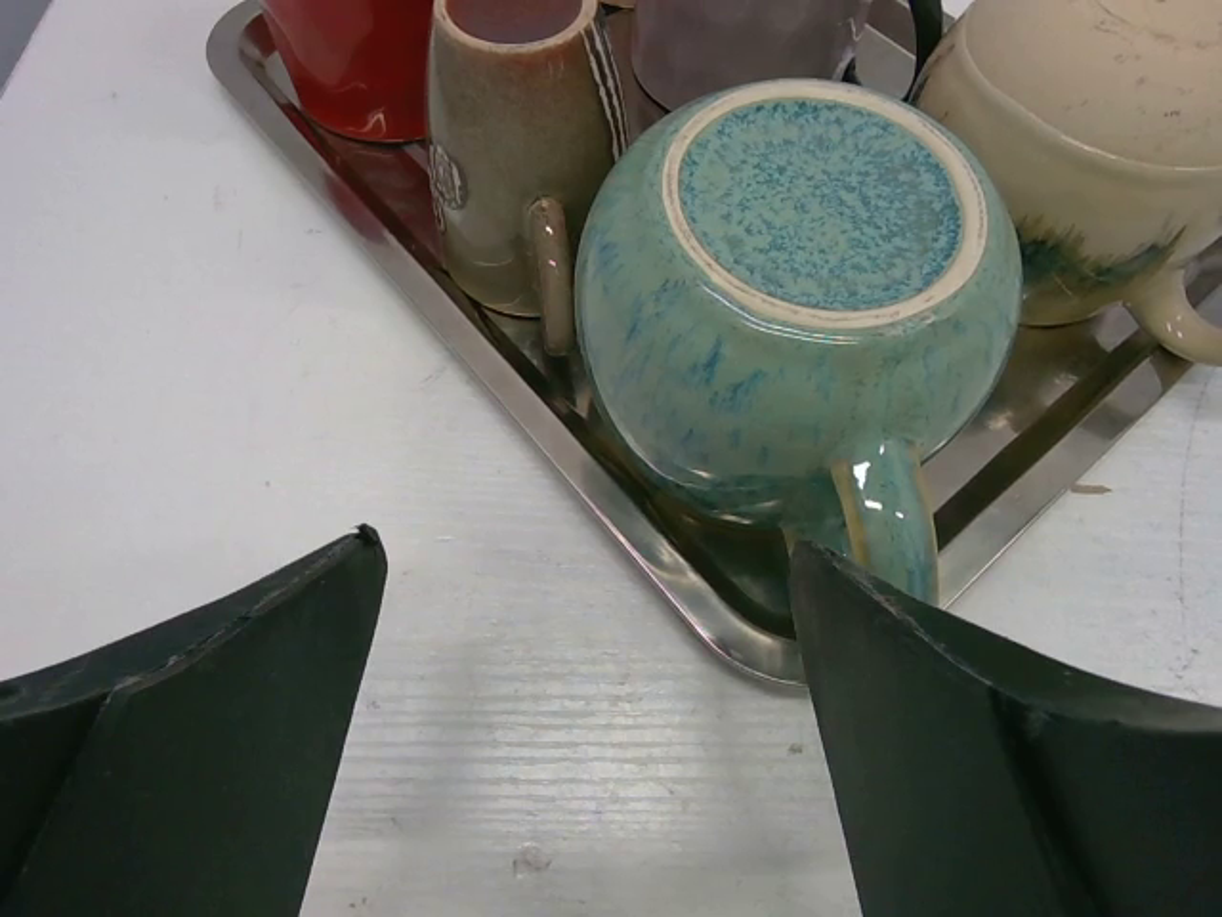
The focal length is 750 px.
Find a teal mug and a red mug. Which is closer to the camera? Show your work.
Teal mug: at (799, 276), depth ≈ 15.3 cm
Red mug: at (354, 56), depth ≈ 26.0 cm
Comparison: 15.3 < 26.0
Answer: teal mug
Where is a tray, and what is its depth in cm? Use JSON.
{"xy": [1075, 386], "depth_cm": 24.0}
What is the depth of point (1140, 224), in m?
0.199
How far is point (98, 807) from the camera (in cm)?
6.9
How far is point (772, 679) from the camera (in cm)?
19.4
